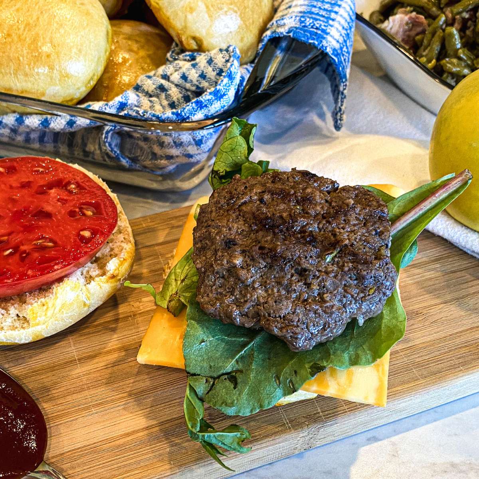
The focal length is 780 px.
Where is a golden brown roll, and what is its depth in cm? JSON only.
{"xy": [130, 57], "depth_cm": 46.0}
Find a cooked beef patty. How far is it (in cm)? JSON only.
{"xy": [293, 256], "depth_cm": 34.0}
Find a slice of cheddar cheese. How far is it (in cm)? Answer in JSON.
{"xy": [322, 384], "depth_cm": 35.1}
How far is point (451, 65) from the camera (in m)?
0.476
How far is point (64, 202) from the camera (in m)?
0.390
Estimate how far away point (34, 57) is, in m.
0.413
